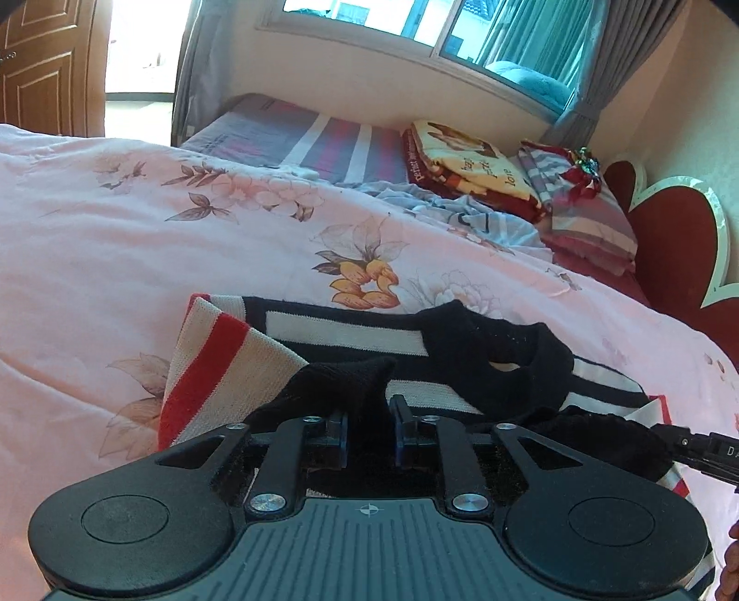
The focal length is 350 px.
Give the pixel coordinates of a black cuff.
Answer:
(351, 384)

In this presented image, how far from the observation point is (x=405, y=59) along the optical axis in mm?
1278

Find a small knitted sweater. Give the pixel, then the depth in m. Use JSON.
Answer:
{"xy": [351, 333], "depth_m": 0.230}

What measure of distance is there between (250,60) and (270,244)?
63.83 inches

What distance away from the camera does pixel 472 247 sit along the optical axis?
0.355m

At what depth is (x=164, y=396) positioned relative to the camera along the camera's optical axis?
6.04 inches

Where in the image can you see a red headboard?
[670, 241]

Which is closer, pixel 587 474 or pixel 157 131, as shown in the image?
pixel 587 474

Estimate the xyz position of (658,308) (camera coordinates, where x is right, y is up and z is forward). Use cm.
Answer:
(125.1, 6.2, 111.2)

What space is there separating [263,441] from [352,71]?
172.4 cm

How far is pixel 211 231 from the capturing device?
0.261 metres

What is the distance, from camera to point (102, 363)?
0.537 feet

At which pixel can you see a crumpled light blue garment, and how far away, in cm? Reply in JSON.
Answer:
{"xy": [462, 217], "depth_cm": 85.6}

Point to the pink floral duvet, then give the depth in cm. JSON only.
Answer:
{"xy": [185, 241], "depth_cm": 24.6}

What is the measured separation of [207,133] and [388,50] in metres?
0.942

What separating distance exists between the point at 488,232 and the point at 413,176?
418 mm

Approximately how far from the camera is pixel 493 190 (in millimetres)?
1093

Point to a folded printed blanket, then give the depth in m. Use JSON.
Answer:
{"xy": [467, 162], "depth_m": 1.105}

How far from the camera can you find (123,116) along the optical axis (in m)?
1.925

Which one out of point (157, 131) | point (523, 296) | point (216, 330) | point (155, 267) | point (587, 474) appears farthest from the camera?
point (157, 131)

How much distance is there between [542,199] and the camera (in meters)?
1.169

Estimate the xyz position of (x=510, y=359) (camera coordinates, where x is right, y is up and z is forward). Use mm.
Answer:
(113, -30, 262)

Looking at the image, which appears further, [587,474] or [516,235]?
[516,235]
